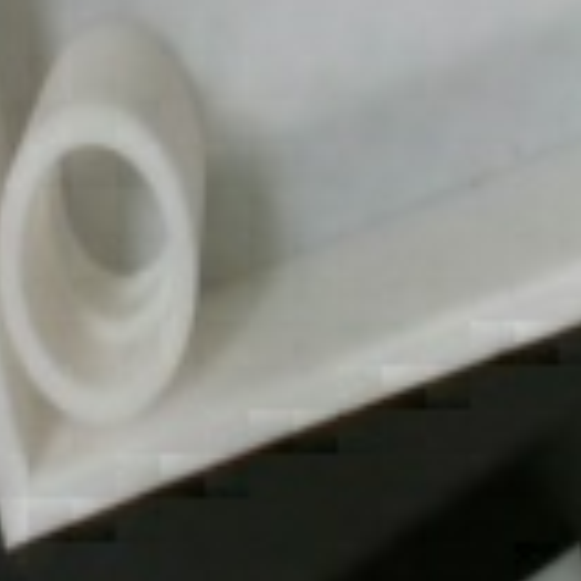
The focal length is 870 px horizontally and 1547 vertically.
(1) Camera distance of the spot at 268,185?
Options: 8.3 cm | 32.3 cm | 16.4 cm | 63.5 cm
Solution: 16.4 cm
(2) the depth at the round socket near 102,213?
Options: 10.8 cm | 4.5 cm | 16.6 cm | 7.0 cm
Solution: 16.6 cm
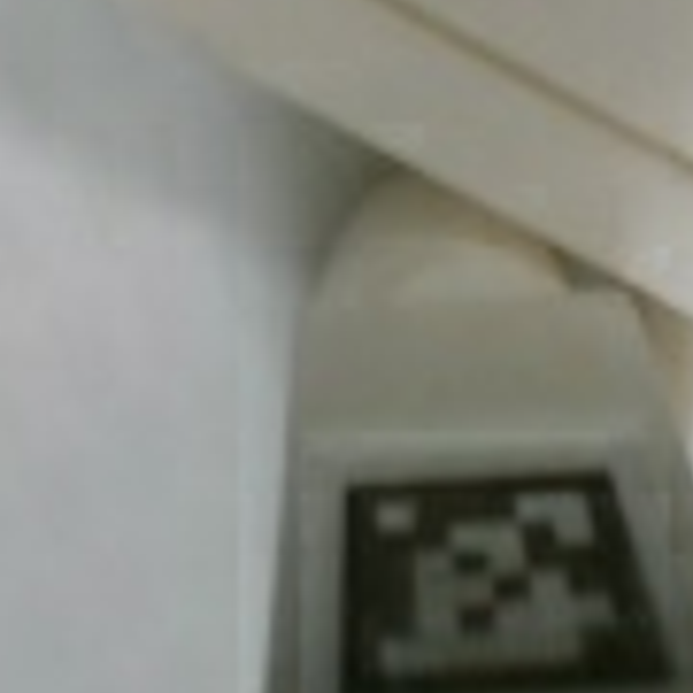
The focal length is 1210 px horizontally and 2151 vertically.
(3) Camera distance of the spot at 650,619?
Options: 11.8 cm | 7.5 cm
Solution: 7.5 cm
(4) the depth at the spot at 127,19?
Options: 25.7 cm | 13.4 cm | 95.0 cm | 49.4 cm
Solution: 13.4 cm
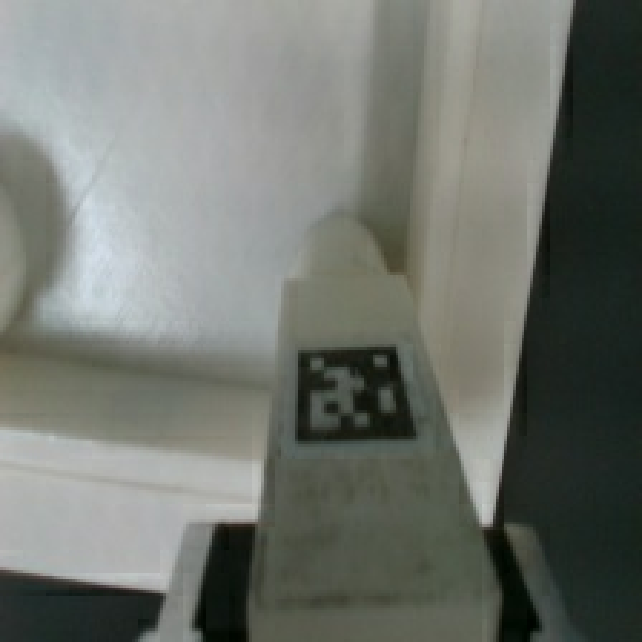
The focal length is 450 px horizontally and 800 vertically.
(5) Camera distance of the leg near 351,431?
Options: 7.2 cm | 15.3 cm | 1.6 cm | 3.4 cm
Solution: 7.2 cm
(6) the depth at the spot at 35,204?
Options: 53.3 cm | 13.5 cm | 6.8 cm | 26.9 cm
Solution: 13.5 cm
